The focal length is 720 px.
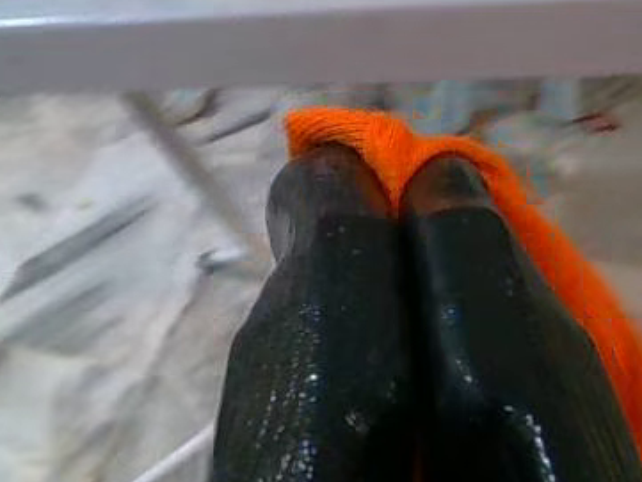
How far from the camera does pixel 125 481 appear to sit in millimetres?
1016

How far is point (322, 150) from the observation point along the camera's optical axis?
91mm

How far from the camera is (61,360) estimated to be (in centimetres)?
120.9

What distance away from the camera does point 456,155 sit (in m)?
0.089

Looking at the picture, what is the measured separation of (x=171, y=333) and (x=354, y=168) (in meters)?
1.177

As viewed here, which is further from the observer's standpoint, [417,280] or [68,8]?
[68,8]

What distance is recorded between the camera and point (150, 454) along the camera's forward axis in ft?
3.423

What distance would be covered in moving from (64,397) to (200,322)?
236mm

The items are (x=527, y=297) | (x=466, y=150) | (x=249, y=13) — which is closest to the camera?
(x=527, y=297)

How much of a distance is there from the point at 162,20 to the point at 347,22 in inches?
3.76

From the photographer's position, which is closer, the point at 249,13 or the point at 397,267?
the point at 397,267

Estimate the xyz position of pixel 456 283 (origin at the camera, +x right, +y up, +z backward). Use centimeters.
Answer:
(1.2, -0.4, -6.5)

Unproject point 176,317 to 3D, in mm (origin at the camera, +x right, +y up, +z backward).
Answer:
(-246, -128, -1252)

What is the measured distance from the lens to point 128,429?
3.554 feet

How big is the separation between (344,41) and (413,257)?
0.300 m

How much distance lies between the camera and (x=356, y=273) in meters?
0.065

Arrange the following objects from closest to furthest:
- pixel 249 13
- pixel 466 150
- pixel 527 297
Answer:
pixel 527 297
pixel 466 150
pixel 249 13

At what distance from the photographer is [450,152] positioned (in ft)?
0.293

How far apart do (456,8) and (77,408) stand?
97.3cm

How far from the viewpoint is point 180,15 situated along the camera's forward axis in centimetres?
35.8

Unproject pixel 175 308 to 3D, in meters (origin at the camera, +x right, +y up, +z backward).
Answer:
(-0.253, -0.115, -1.268)

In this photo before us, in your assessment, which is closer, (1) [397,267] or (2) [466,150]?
(1) [397,267]

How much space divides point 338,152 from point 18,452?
3.688ft
